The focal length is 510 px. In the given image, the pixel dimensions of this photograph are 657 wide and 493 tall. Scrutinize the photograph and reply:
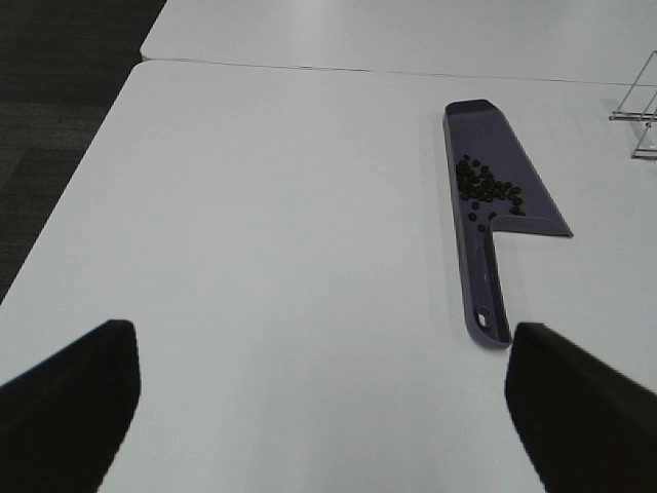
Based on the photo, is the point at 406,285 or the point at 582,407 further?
the point at 406,285

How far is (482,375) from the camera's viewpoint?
393 millimetres

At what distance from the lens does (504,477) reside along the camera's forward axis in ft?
1.138

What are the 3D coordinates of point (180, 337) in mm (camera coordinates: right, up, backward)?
(-117, -91, -406)

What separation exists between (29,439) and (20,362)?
1.219ft

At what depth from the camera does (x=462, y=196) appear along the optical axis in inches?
20.02

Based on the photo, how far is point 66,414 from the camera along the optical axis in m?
0.089

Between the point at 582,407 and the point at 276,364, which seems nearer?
the point at 582,407

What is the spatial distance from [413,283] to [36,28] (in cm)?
236.0

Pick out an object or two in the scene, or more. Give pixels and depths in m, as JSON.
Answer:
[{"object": "beans", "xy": [490, 189], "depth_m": 0.518}]

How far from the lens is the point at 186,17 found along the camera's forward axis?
729 mm

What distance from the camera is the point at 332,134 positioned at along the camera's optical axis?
576 mm

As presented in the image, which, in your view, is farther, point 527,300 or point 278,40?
point 278,40

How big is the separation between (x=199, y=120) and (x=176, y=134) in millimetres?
33

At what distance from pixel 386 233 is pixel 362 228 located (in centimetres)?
2.3

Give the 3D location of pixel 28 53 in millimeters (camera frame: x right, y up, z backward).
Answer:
(-1203, 686, -2063)

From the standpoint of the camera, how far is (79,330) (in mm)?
408

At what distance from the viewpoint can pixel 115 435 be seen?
10.8 cm
